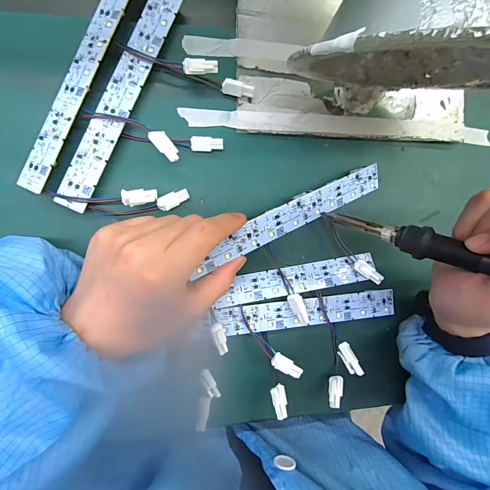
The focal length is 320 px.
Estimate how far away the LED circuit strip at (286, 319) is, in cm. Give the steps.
Opposite edges: (219, 323), (394, 302)
Real size ≈ 15.4 cm
Size in the image = √((394 − 219)² + (323 − 302)²) = 176 px
Distance = focal length × real size ÷ size in the image = 320 × 15.4 ÷ 176 = 28.0 cm
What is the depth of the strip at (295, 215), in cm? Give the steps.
Opposite edges: (199, 265), (378, 176)
Real size ≈ 16.3 cm
Size in the image = √((378 − 199)² + (265 − 176)²) = 200 px
Distance = focal length × real size ÷ size in the image = 320 × 16.3 ÷ 200 = 26.1 cm
